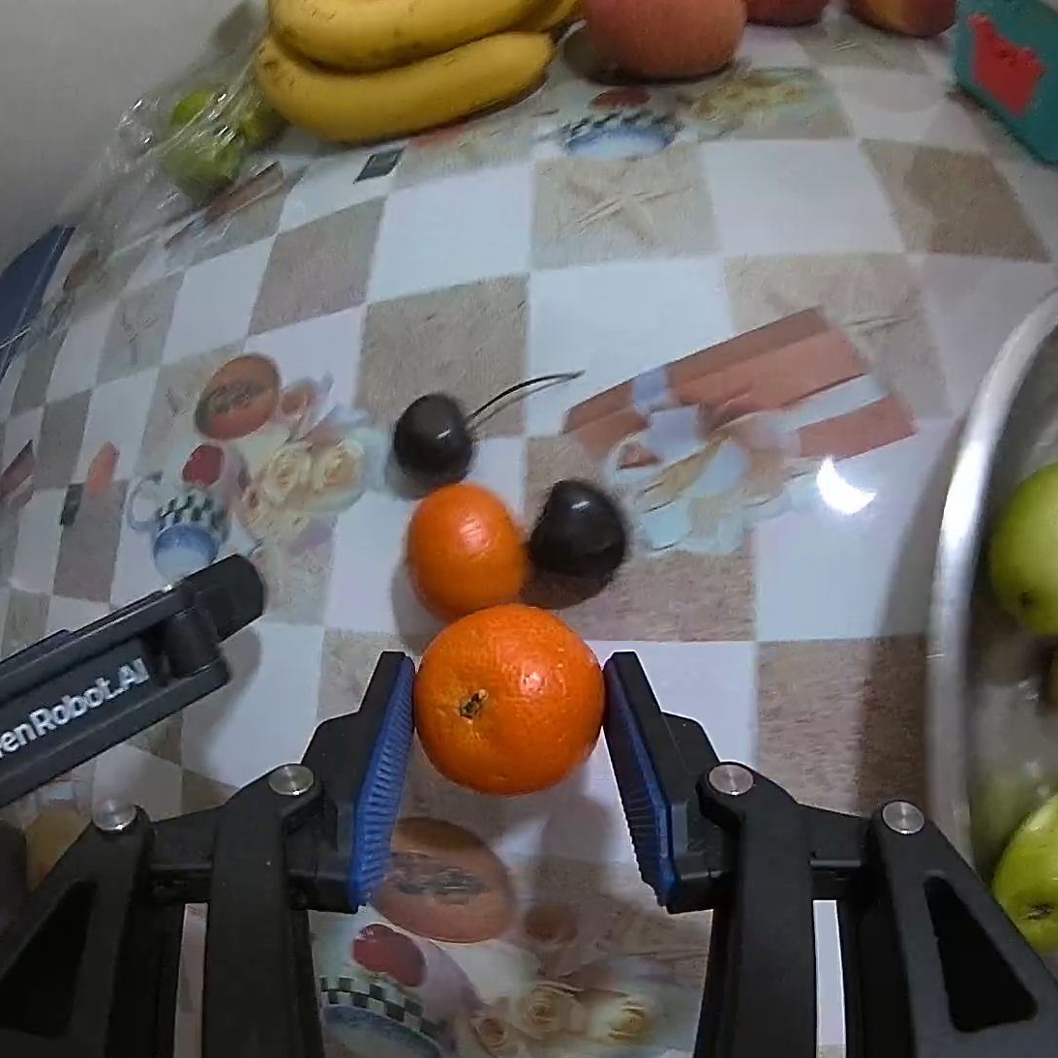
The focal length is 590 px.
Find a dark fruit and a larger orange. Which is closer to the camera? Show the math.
Dark fruit: pixel (578, 534), depth ~ 14.9 cm
Larger orange: pixel (507, 687), depth ~ 10.6 cm
Compare the depths: 10.6 < 14.9
Answer: larger orange
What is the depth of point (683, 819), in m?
0.072
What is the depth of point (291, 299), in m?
0.239
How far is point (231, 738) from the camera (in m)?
0.190
